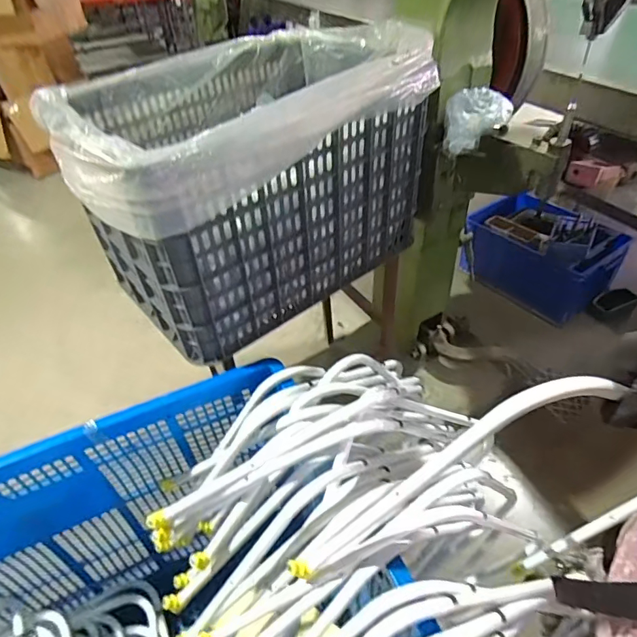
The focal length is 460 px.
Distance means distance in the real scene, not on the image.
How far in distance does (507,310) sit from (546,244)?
0.321 metres

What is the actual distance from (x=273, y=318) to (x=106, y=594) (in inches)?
29.71

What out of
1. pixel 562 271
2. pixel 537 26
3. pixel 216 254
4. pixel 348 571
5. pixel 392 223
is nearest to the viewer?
pixel 348 571

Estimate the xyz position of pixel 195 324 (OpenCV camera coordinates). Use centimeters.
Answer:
(-20.5, 0.9, 76.1)

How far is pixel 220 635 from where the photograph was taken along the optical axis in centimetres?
66.2

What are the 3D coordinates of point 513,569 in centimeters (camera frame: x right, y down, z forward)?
(35.2, 45.4, 82.3)

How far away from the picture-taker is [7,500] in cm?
77.8

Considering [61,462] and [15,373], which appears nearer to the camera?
[61,462]

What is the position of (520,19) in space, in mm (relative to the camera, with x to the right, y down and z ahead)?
(496, -736, 1120)

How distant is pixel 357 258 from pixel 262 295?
253 millimetres

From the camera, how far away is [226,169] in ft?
2.078

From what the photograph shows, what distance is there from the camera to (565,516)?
130.2cm

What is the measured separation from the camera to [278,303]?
899mm

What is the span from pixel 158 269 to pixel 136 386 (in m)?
1.113

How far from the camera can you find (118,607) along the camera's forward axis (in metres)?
1.004

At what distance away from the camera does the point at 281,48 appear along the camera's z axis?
1074 mm

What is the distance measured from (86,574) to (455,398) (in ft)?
3.655

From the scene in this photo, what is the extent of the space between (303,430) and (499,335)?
4.677 ft

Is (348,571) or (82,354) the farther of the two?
(82,354)

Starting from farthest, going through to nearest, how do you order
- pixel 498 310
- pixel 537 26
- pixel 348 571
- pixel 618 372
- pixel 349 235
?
pixel 498 310, pixel 537 26, pixel 349 235, pixel 348 571, pixel 618 372

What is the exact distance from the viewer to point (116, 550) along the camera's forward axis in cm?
103.3

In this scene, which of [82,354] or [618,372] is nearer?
[618,372]

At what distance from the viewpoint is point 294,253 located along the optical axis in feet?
2.777
